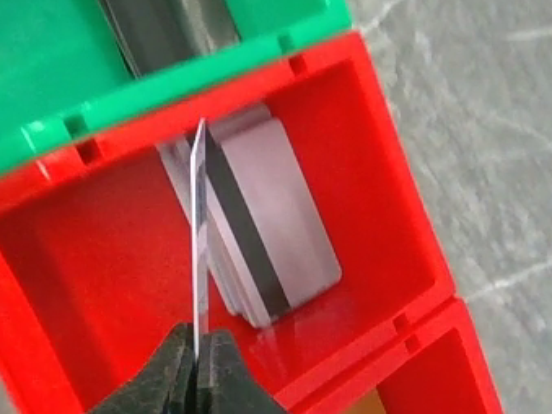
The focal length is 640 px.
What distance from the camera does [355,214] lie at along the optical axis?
0.991 feet

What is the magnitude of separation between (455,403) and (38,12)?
0.843ft

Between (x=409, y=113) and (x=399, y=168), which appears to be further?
(x=409, y=113)

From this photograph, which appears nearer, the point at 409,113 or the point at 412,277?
the point at 412,277

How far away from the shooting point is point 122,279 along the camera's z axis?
0.933 feet

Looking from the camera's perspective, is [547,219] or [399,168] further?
[547,219]

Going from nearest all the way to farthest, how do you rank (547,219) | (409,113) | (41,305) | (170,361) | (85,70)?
(170,361), (41,305), (85,70), (409,113), (547,219)

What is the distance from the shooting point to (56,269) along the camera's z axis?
0.886ft

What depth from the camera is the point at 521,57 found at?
1.422 feet

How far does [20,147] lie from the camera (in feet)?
0.653

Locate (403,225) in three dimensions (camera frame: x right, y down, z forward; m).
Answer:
(0.054, 0.008, 0.279)

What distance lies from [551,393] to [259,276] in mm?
239

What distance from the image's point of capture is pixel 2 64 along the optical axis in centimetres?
26.9

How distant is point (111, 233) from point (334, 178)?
0.347ft

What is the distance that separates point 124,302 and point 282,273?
7.7 cm

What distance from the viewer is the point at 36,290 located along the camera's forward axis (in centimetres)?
26.5

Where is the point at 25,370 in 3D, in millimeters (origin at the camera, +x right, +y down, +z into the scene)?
(-92, 60, 226)

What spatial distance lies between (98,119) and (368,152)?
4.64 inches

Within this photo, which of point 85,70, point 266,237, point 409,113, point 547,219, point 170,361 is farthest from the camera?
point 547,219

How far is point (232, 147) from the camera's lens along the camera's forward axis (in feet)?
0.997

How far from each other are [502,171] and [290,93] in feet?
0.591

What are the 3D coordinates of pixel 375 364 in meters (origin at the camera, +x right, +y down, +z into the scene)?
(0.039, 0.062, 0.253)

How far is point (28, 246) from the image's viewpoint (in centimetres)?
26.5
